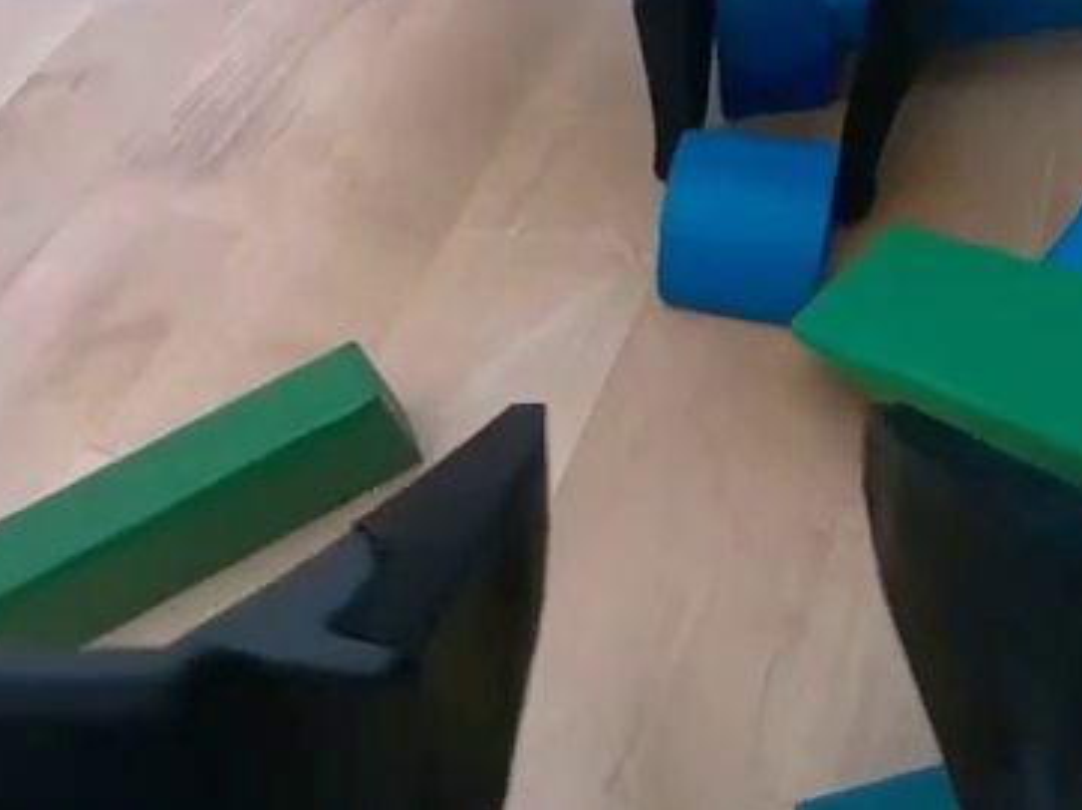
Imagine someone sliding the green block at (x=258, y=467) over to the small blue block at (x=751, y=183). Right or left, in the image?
right
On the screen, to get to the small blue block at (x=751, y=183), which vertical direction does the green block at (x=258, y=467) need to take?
up
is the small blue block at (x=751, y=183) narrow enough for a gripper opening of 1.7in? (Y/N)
Y
